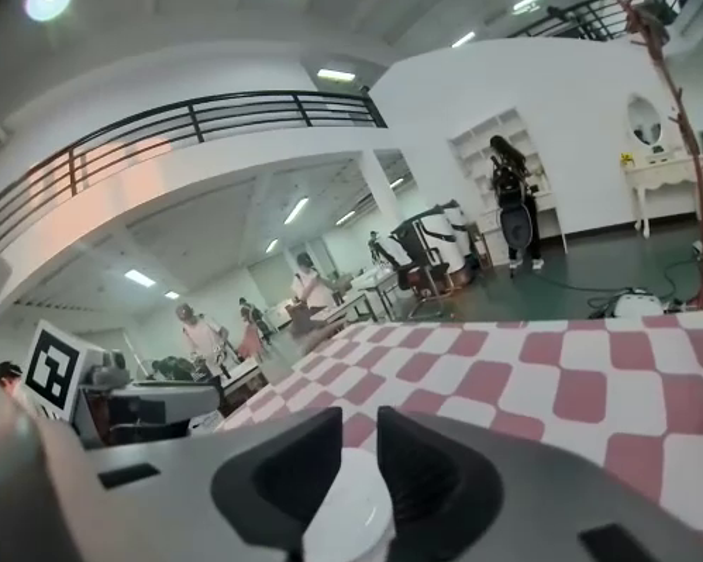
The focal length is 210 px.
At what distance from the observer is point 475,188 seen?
2.768 meters

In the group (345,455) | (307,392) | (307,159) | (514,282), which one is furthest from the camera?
(307,159)

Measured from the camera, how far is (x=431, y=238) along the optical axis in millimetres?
2506

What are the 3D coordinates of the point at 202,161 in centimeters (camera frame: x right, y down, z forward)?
(-154.3, -127.2, 184.2)

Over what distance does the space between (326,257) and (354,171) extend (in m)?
2.185

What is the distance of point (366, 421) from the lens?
0.983ft

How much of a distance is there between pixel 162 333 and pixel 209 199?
3.694 m

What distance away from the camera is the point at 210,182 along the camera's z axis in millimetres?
1975

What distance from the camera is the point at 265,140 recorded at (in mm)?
2236

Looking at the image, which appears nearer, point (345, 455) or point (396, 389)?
point (345, 455)

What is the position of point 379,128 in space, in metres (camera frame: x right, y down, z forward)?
(0.465, -2.668, 3.328)

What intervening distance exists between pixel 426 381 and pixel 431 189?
12.186 feet

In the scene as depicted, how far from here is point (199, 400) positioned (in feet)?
0.507

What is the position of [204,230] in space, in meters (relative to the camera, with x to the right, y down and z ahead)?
(-2.559, -0.932, 3.325)

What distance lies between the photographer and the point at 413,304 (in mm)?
2883

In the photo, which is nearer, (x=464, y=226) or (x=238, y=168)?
(x=238, y=168)

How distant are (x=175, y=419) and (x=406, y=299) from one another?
328.5 centimetres

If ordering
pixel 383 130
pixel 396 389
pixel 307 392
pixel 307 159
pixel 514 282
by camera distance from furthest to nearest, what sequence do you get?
pixel 383 130, pixel 307 159, pixel 514 282, pixel 307 392, pixel 396 389

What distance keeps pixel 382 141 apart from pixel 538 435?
4087 mm

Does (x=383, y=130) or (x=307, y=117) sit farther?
(x=383, y=130)

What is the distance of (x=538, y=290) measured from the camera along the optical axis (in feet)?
5.168

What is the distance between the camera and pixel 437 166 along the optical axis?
10.259 ft

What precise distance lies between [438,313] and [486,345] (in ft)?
6.325
